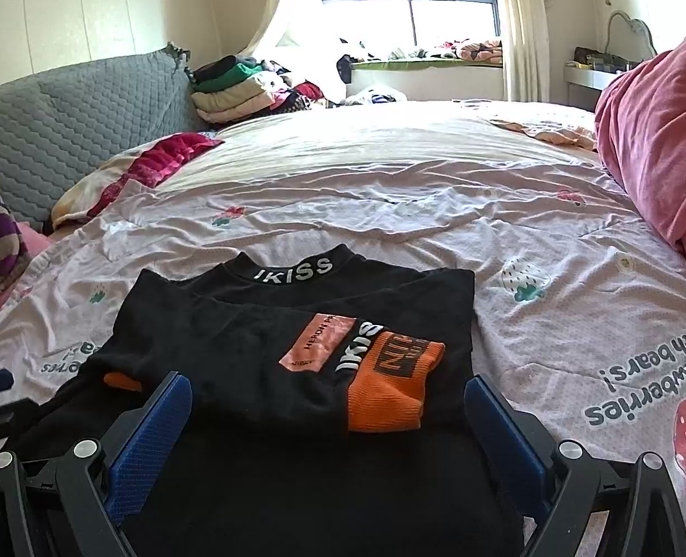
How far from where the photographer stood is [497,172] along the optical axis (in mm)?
548

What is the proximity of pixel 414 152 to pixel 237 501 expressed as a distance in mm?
755

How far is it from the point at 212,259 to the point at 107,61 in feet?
5.070

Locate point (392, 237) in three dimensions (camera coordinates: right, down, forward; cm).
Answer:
(6.3, -5.3, 43.3)

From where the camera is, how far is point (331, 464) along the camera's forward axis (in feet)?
0.637

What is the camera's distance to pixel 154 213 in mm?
679

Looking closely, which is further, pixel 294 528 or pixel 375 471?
pixel 375 471

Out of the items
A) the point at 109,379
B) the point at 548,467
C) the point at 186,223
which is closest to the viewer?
the point at 548,467

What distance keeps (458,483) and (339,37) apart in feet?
10.446

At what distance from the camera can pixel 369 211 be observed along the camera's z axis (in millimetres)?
518

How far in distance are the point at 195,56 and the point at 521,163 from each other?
2477mm

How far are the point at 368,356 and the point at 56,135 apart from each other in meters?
1.325

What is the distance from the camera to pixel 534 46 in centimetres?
193.0

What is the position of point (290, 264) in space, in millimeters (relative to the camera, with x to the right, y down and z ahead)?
(-67, -18, 434)

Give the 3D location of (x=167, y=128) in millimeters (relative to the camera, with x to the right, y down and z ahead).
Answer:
(-884, -767, 1448)

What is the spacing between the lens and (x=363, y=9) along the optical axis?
253.6 cm

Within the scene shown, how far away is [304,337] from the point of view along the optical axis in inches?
11.48

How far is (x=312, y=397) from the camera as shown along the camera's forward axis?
22.7cm

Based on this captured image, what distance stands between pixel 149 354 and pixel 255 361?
103mm

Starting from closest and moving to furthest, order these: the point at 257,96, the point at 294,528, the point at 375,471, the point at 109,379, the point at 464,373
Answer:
the point at 294,528, the point at 375,471, the point at 464,373, the point at 109,379, the point at 257,96

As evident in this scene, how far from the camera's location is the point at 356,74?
2.446 m

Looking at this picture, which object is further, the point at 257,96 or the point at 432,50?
the point at 432,50

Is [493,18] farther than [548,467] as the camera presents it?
Yes
